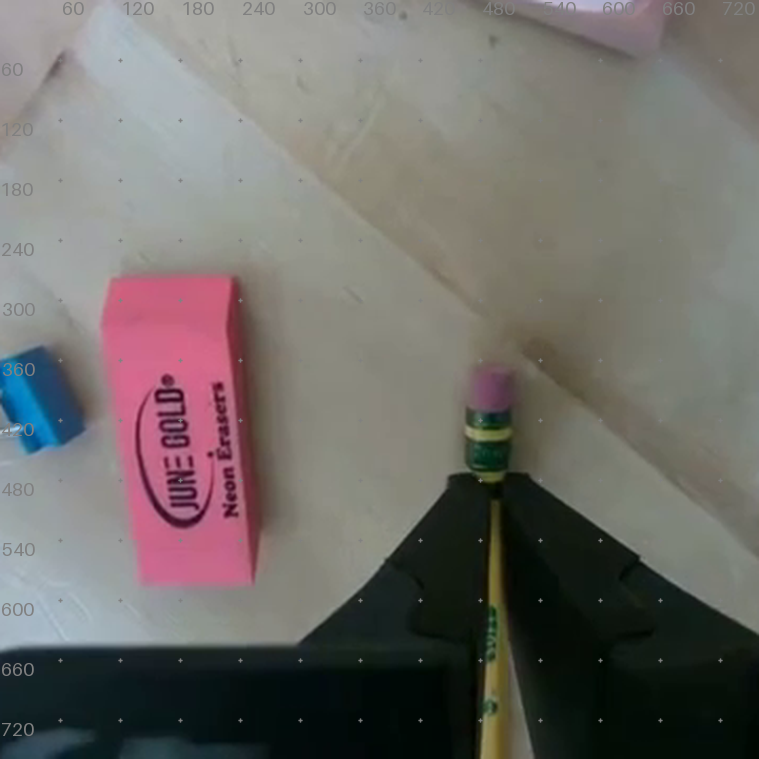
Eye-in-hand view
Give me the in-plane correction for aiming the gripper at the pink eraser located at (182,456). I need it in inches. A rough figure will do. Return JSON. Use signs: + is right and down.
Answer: {"right_in": -2, "down_in": 0}
